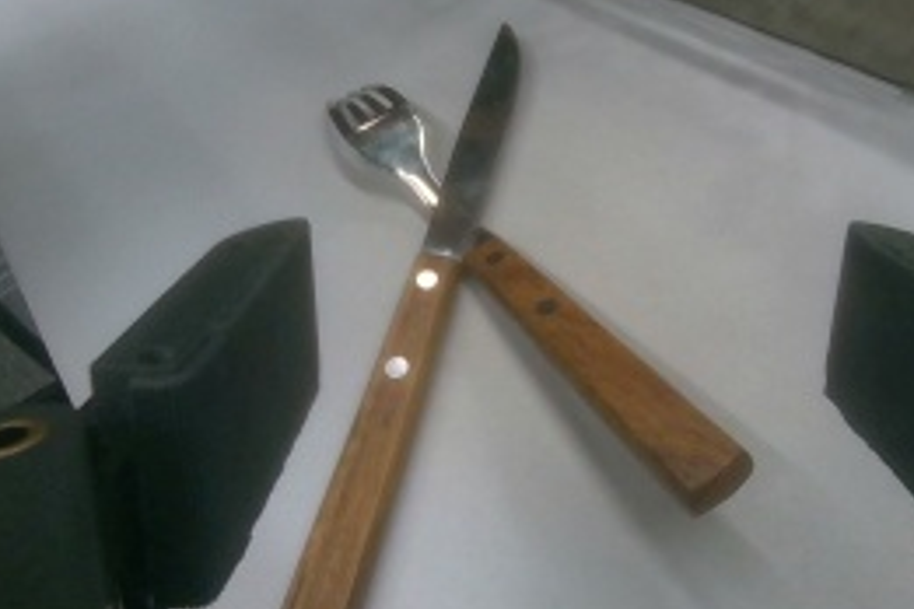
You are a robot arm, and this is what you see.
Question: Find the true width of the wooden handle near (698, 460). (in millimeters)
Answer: 15 millimeters.

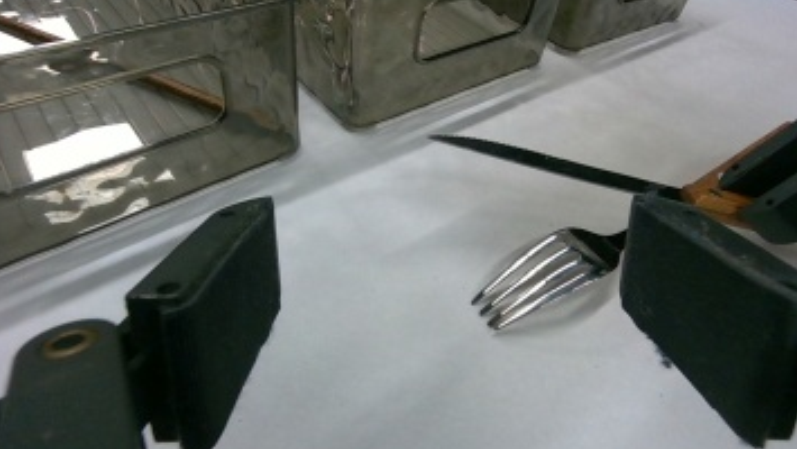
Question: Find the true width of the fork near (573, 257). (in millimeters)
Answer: 23 millimeters.

